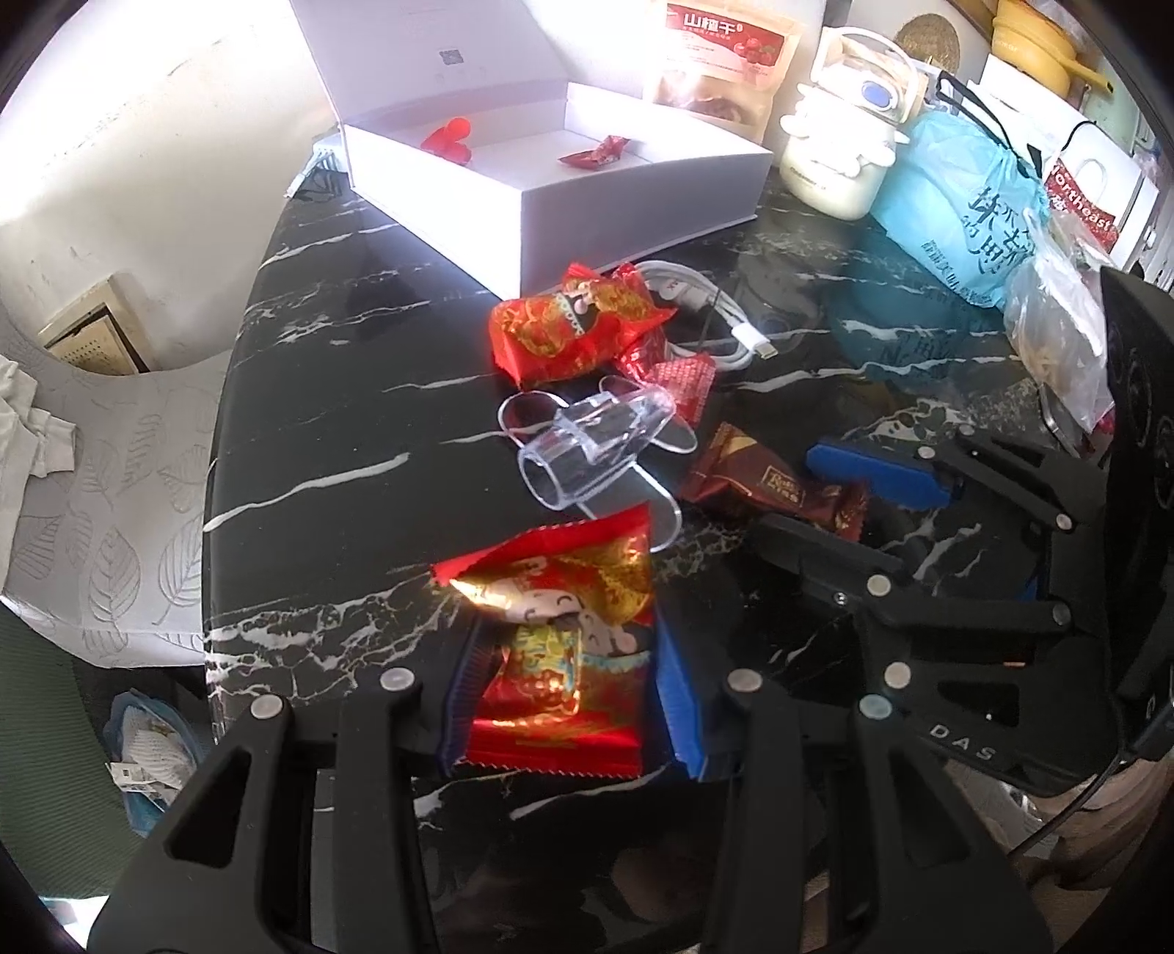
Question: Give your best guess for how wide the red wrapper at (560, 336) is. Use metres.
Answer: Approximately 0.030 m

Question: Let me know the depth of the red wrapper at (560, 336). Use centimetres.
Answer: Approximately 15.1 cm

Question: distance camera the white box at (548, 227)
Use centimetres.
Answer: Approximately 17.1 cm

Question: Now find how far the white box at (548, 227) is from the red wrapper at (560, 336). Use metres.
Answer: Approximately 0.061 m

